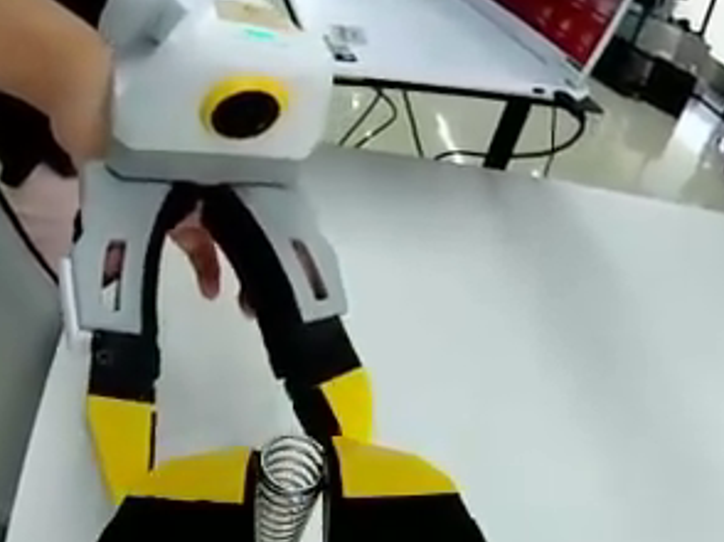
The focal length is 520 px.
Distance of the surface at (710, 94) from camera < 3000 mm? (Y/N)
N
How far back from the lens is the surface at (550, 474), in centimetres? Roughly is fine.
Approx. 31 cm
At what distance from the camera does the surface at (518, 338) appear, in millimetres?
Approx. 403 mm
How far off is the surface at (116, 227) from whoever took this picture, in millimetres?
Approx. 163 mm
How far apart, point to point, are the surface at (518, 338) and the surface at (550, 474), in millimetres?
Approx. 121 mm
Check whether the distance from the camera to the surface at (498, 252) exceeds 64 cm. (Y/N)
N
